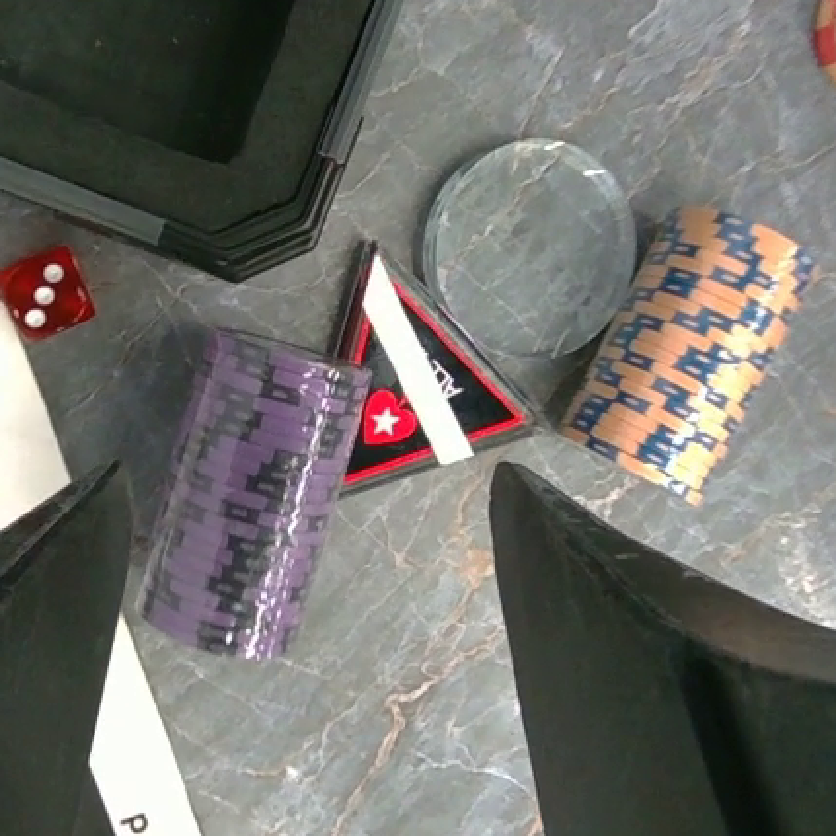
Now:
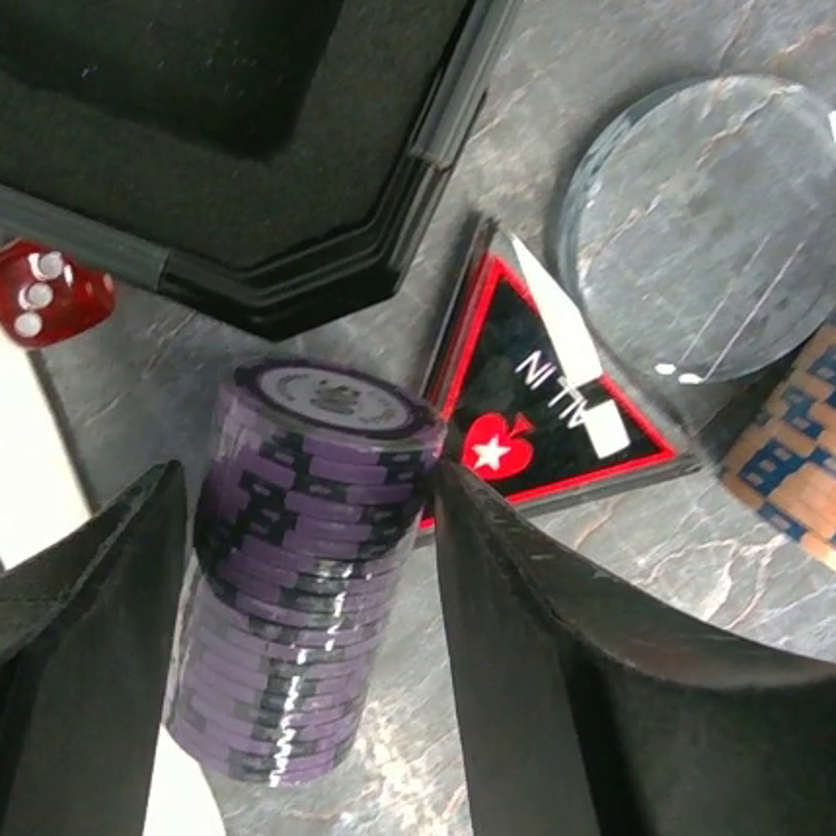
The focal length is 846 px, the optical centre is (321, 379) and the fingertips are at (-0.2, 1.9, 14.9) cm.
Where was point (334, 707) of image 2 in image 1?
[285, 590]
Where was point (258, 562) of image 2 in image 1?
[229, 458]
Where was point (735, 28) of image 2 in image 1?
[529, 111]
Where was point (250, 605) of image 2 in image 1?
[222, 491]
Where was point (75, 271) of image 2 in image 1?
[71, 277]
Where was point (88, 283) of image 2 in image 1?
[79, 289]
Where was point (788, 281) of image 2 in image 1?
[588, 285]
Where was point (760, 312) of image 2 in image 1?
[572, 308]
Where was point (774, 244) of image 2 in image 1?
[575, 259]
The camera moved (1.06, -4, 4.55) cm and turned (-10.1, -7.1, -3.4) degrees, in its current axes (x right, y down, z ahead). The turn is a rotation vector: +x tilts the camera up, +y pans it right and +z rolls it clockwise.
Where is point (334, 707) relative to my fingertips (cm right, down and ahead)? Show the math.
In image 1: (285, 590)
Lens distortion: small
Without the rotation = (285, 590) rotated by (10.1, 7.1, 3.4) degrees = (382, 438)
Shift in y = 438 - 707 = -269 px
Pixels from centre = 438 - 379 = 59 px
Depth = (focal length * move down - pixels from centre * move ahead) / shift = (846 * (-4) - 59 * 4.55) / (-269) = (-3384 - 268.45) / (-269) = -3652.45 / (-269) = 13.6 cm
Right of the camera = (x - centre x) * depth / focal length = (334 - 321) * 13.6 / 846 = 0.2 cm
Down from the camera = (y - centre y) * depth / focal length = (707 - 379) * 13.6 / 846 = 5.3 cm
Offset = (right, down, depth) - fingertips = (0.2, 5.3, 13.6) - (-0.2, 1.9, 14.9) = (0.4, 3.4, -1.3) cm
Between the fingers? maybe
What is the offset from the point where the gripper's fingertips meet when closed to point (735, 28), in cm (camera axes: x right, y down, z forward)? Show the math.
In image 1: (529, 111)
Lens distortion: small
Without the rotation = (529, 111) rotated by (10.1, 7.1, 3.4) degrees = (688, -63)
Shift in y = -63 - 28 = -91 px
Pixels from centre = -63 - 379 = -442 px
Depth = (focal length * move down - pixels from centre * move ahead) / shift = (846 * (-4) - (-442) * 4.55) / (-91) = (-3384 - (-2011.1)) / (-91) = -1372.9 / (-91) = 15.1 cm
Right of the camera = (x - centre x) * depth / focal length = (735 - 321) * 15.1 / 846 = 7.4 cm
Down from the camera = (y - centre y) * depth / focal length = (28 - 379) * 15.1 / 846 = -6.3 cm
Offset = (right, down, depth) - fingertips = (7.4, -6.3, 15.1) - (-0.2, 1.9, 14.9) = (7.6, -8.2, 0.2) cm
Between the fingers? no
